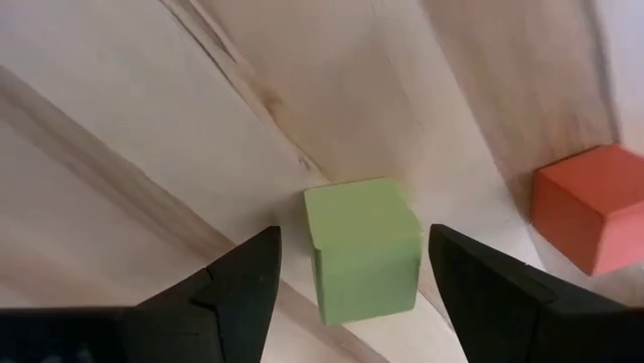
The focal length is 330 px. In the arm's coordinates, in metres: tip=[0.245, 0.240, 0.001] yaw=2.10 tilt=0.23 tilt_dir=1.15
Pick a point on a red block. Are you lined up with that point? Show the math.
Red block: at (594, 206)
Going straight down, the gripper lands at: (359, 238)
Offset right in the image ≈ 0.069 m
Offset up in the image ≈ 0.015 m
Image right, in the arm's axes = (cos(yaw), sin(yaw)) = (cos(2.10), sin(2.10)) = (-0.505, 0.863)
Image up, in the arm's axes = (-sin(yaw), cos(yaw)) = (-0.863, -0.505)
Move = offset right * image right + offset up * image up = 0.069 * (-0.505, 0.863) + 0.015 * (-0.863, -0.505) = (-0.048, 0.052) m
Target = tip + move = (0.245, 0.240) + (-0.048, 0.052) = (0.197, 0.292) m
Length of the move = sqrt((-0.048)^2 + 0.052^2) = 0.071 m
Lined up (within 0.02 m)? 0.071 >= 0.02, so no
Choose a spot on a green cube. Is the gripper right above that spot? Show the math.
Green cube: at (362, 247)
Going straight down, the gripper lands at: (359, 238)
Offset right in the image ≈ -0.004 m
Offset up in the image ≈ 0.014 m (as if seen from straight overhead; perspective puts the point's pixel below the landing spot)
Image right, in the arm's axes = (cos(yaw), sin(yaw)) = (cos(2.10), sin(2.10)) = (-0.505, 0.863)
Image up, in the arm's axes = (-sin(yaw), cos(yaw)) = (-0.863, -0.505)
Move = offset right * image right + offset up * image up = -0.004 * (-0.505, 0.863) + 0.014 * (-0.863, -0.505) = (-0.010, -0.011) m
Target = tip + move = (0.245, 0.240) + (-0.010, -0.011) = (0.235, 0.229) m
Length of the move = sqrt((-0.010)^2 + (-0.011)^2) = 0.015 m
Lined up (within 0.02 m)? 0.015 < 0.02, so yes
